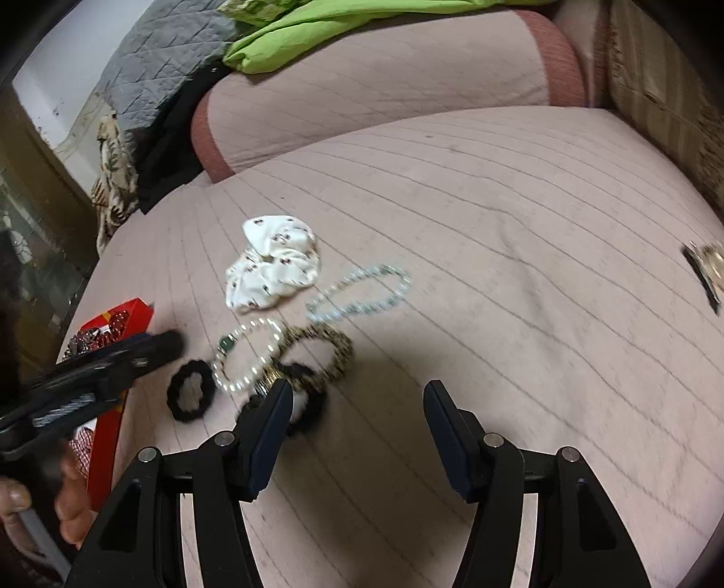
1. In terms of depth, which comes first from the camera: the white dotted scrunchie at pixel x=271, y=267 or the point at x=506, y=485?
the point at x=506, y=485
2. In terms of depth, which comes first from the camera: the red-rimmed tray at pixel x=135, y=311 or the point at x=418, y=465?
the point at x=418, y=465
3. In terms of depth, which comes first from the camera: the point at x=459, y=134 or the point at x=246, y=297?
the point at x=246, y=297
4. In terms of depth, which comes first from the camera: the point at x=405, y=472 or the point at x=178, y=440?
the point at x=405, y=472
5. Where along the depth axis is the point at x=324, y=199, counting from the camera?
27.2 centimeters
6. Based on this photo, what's the distance between the point at x=246, y=297 and the white dotted scrunchie at pixel x=271, y=267?
2.8 centimeters
